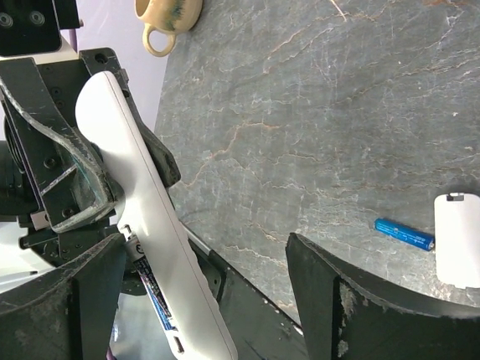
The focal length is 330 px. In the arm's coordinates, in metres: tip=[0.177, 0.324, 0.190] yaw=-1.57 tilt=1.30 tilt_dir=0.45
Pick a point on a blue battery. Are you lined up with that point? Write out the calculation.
Blue battery: pixel (423, 240)
Going straight down, the gripper lands at: (205, 241)
Gap right in the image ≈ 0.017 m
Gap up in the image ≈ 0.003 m
Image right, in the arm's axes = (cos(yaw), sin(yaw)) = (cos(-1.57), sin(-1.57)) = (0.001, -1.000)
Image up, in the arm's axes = (-sin(yaw), cos(yaw)) = (1.000, 0.001)
Move = gap right · image right + gap up · image up = 0.017 · (0.001, -1.000) + 0.003 · (1.000, 0.001) = (0.003, -0.017) m
Target = tip + move = (0.177, 0.324) + (0.003, -0.017) = (0.180, 0.307) m
Length of the move = √(0.003² + (-0.017)²) = 0.017 m
Lined up (within 0.02 m)? 0.017 < 0.02, so yes
